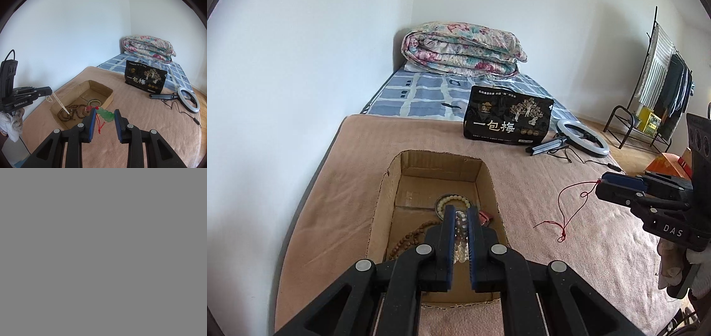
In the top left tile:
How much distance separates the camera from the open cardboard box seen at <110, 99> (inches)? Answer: About 13.4 in from the camera.
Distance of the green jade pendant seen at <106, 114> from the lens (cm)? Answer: About 11.8 cm from the camera.
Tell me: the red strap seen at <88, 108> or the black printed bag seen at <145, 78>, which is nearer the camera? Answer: Looks like the red strap.
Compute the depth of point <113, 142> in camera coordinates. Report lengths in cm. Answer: I'd say 23.3 cm.
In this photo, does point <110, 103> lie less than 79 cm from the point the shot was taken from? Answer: Yep
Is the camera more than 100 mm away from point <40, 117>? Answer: Yep
